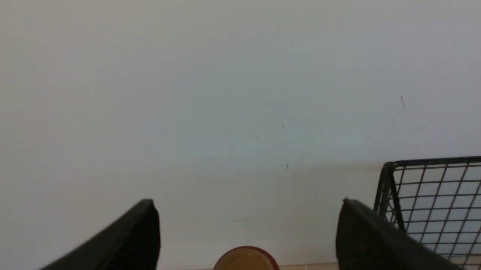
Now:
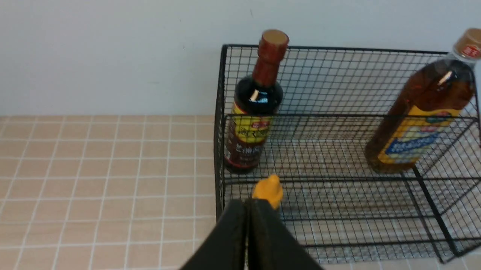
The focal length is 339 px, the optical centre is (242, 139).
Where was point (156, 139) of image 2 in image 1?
out of view
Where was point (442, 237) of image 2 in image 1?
out of view
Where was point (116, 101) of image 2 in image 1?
[188, 257]
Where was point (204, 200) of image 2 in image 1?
out of view
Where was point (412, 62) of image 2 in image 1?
out of view
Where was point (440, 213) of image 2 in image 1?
out of view
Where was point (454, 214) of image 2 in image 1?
out of view
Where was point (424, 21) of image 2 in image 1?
out of view
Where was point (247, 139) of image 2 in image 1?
out of view
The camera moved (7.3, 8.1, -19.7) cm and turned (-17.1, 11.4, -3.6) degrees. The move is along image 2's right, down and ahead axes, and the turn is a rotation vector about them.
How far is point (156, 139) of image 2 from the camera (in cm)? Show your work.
In image 1: out of view, so can't triangulate
Estimated depth ≈ 62.0 cm
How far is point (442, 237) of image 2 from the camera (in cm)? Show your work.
In image 1: out of view, so can't triangulate
Estimated depth ≈ 57.4 cm
